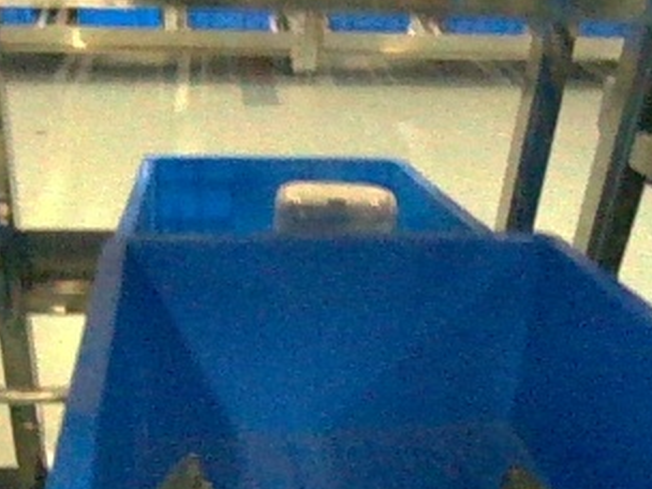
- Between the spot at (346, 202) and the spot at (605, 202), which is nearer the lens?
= spot at (346, 202)
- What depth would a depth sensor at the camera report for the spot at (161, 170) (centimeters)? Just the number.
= 105.8
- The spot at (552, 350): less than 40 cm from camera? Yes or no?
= no
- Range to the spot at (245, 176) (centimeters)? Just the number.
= 107.9
